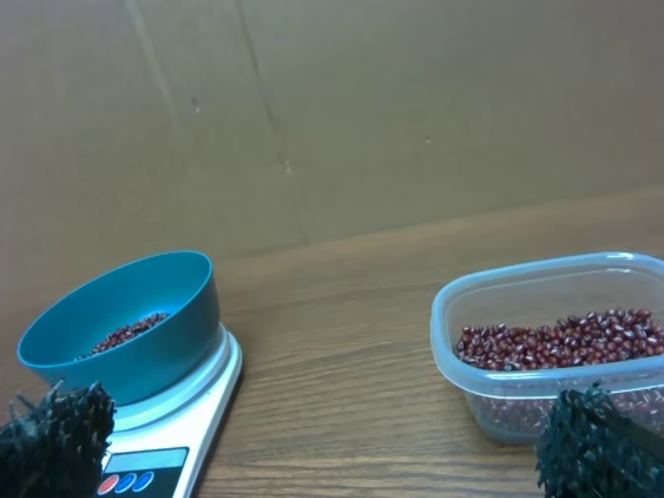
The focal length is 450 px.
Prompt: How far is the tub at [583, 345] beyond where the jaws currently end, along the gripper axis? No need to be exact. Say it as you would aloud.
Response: nineteen centimetres

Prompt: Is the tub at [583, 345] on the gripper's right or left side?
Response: right

